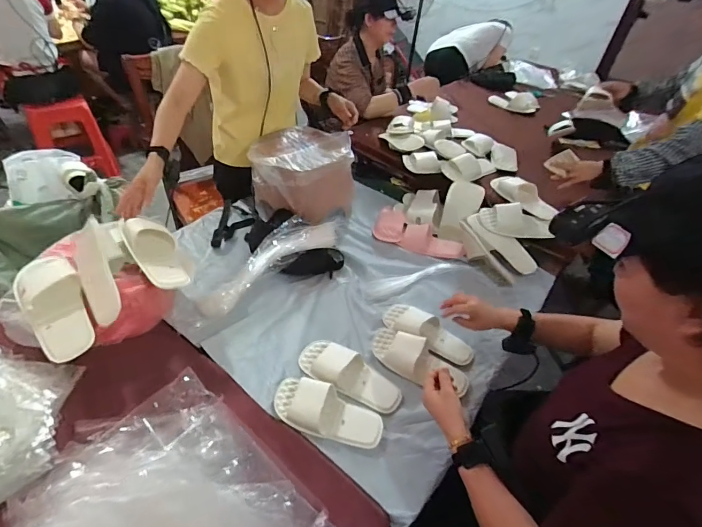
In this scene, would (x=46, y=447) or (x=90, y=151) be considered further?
(x=90, y=151)

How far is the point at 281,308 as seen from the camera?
99.6 centimetres

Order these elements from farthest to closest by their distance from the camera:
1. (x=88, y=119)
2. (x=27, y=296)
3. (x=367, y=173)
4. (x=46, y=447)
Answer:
(x=88, y=119) > (x=367, y=173) > (x=27, y=296) > (x=46, y=447)

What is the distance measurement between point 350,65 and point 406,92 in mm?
249

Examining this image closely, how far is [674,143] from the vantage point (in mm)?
1012

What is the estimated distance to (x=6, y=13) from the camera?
1602 mm

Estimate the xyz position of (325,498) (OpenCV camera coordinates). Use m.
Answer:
(-0.048, 0.433, 0.723)

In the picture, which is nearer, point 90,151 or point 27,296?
point 27,296

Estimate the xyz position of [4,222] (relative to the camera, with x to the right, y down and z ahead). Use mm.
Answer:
(-1059, -125, 1173)

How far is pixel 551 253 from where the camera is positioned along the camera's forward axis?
3.768 feet

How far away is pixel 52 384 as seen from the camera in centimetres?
75.6

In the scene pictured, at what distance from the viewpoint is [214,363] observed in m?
0.85

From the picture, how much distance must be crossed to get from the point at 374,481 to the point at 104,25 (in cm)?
236.5

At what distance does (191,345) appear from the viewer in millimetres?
874

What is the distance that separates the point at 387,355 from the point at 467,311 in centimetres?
20.4

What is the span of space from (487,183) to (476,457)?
0.80 metres

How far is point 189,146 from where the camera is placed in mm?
1636

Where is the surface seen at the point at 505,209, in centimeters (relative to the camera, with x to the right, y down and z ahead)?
(44.7, -15.5, 114.5)

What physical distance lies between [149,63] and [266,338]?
115.1cm

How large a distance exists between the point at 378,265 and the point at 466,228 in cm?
27.3

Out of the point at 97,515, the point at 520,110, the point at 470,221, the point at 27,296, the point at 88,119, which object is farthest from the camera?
the point at 88,119

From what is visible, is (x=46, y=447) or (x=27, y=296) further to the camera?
(x=27, y=296)

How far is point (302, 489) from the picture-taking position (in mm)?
674
